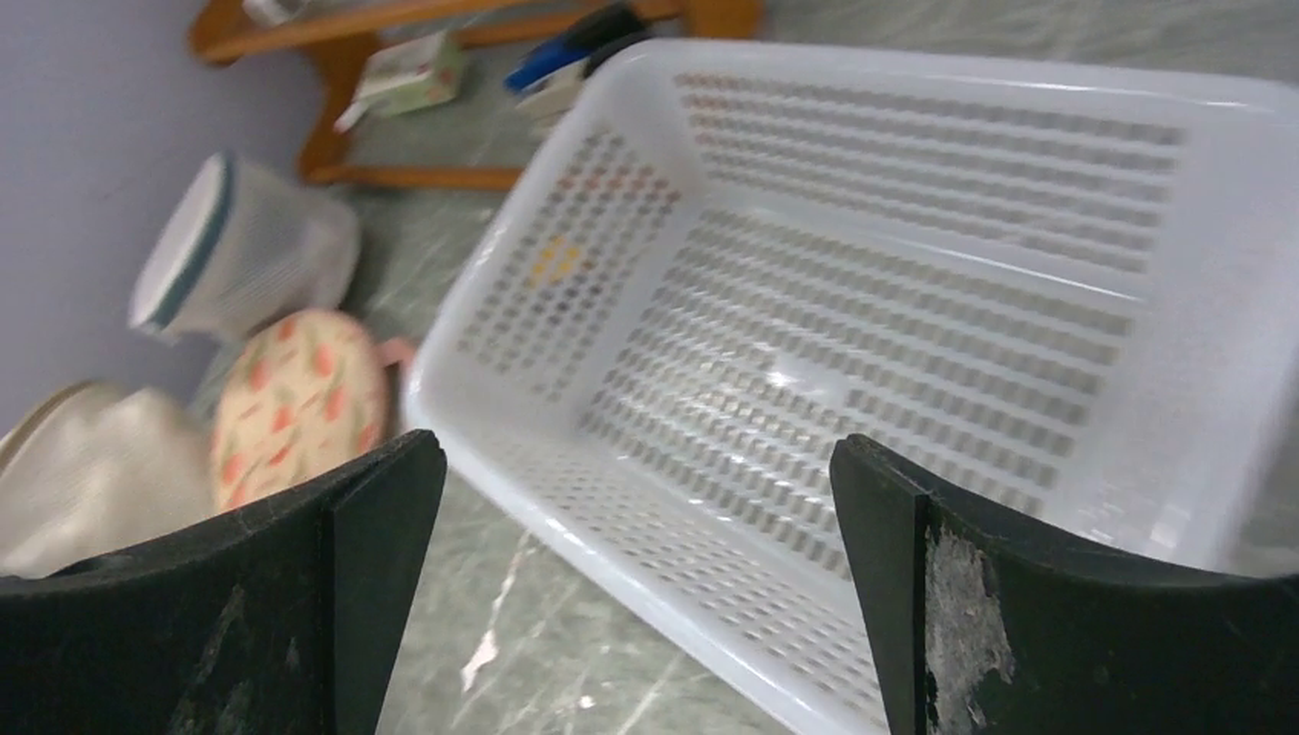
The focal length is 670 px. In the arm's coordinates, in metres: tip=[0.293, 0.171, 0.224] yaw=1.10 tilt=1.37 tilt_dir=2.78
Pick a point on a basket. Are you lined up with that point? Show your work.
Basket: at (944, 253)
Where the gripper would land if lowered straight down: (859, 585)
Gap right in the picture ≈ 0.069 m
Gap up in the picture ≈ 0.168 m
Picture right, in the arm's axes = (cos(yaw), sin(yaw)) = (cos(1.10), sin(1.10)) = (0.454, 0.891)
Picture up, in the arm's axes = (-sin(yaw), cos(yaw)) = (-0.891, 0.454)
Move = gap right × picture right + gap up × picture up = 0.069 × (0.454, 0.891) + 0.168 × (-0.891, 0.454) = (-0.118, 0.138) m
Target = tip + move = (0.293, 0.171) + (-0.118, 0.138) = (0.175, 0.309) m
Distance to move = √((-0.118)² + 0.138²) = 0.182 m
Lined up (within 0.02 m)? 0.182 ≥ 0.02, so no
